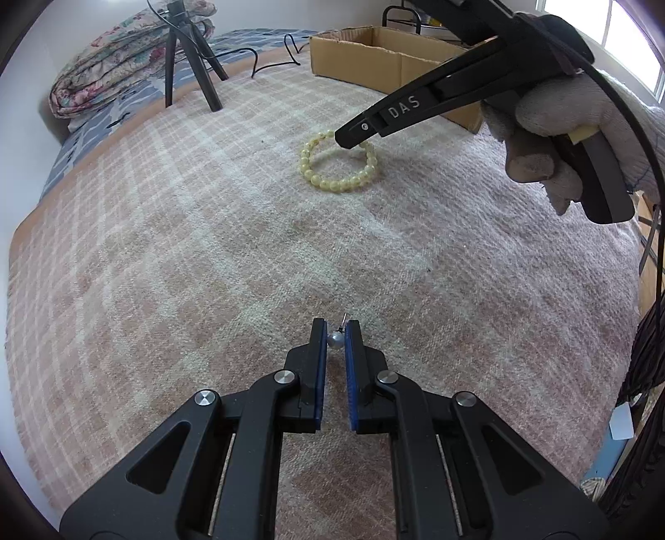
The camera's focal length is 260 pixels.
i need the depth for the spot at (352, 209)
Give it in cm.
about 17 cm
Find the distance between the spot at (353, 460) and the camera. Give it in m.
about 0.10 m
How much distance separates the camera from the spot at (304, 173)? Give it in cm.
about 18 cm
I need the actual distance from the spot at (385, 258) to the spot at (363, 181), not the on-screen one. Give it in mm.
about 64 mm
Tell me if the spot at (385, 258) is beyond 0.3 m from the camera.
nope
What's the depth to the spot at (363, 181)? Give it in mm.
about 180 mm
